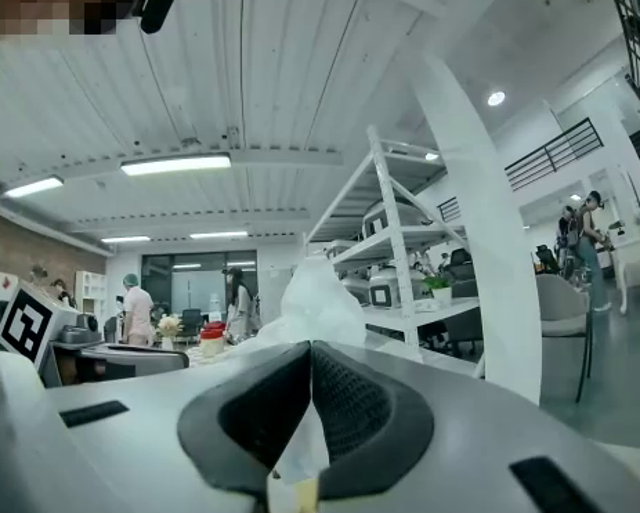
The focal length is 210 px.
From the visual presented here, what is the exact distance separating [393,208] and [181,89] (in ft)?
5.316

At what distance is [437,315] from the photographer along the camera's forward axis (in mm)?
878

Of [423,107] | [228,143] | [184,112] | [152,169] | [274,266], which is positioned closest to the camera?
[423,107]

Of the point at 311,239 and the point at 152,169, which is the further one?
the point at 311,239

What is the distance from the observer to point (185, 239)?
502.1 cm

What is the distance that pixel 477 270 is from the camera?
924 millimetres

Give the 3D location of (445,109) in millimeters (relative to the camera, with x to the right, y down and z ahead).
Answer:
(765, -866, 972)

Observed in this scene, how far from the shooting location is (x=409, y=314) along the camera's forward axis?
32.74 inches

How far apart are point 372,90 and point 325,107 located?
477 mm

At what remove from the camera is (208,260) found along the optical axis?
5153 mm

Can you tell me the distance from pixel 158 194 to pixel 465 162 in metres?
3.980

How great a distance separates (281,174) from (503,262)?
2.818m

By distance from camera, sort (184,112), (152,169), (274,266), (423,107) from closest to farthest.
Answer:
(423,107) < (184,112) < (152,169) < (274,266)

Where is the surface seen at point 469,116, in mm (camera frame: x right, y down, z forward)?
(871, -790, 904)

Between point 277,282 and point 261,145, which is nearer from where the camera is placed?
point 261,145

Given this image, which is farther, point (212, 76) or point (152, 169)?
point (152, 169)

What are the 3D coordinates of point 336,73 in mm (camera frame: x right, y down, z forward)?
(148, -1522, 1380)

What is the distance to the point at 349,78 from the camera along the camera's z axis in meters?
1.425

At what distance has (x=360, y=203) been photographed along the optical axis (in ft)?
5.420

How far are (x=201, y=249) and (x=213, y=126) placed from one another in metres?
4.120

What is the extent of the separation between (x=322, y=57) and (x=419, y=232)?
151.3 centimetres

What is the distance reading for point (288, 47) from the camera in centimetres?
109.9

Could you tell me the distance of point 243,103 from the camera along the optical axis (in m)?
1.555
